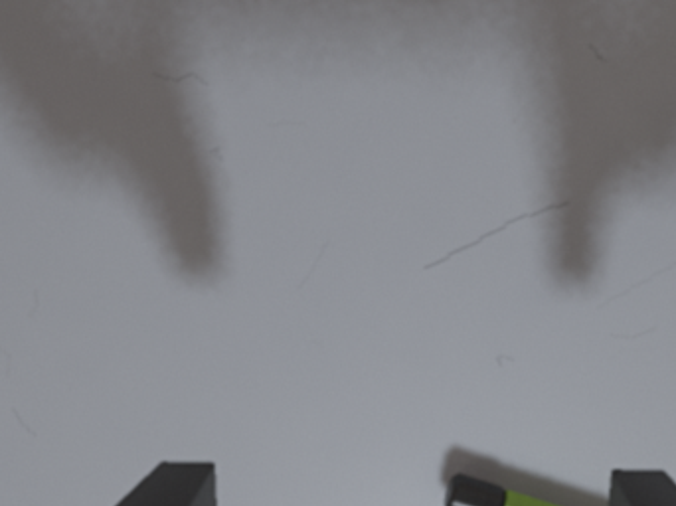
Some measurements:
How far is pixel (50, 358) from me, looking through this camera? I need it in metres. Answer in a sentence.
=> From the viewpoint of this photo, pixel (50, 358) is 0.166 metres away.
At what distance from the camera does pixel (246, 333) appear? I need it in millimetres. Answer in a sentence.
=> Pixel (246, 333) has a depth from the camera of 161 millimetres.
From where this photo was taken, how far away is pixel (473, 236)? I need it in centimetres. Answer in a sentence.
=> The distance between the lens and pixel (473, 236) is 15.3 centimetres.
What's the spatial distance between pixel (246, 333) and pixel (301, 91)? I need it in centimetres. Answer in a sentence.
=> Pixel (246, 333) and pixel (301, 91) are 5.0 centimetres apart.
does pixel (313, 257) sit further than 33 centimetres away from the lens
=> no
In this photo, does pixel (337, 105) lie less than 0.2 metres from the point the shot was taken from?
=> yes
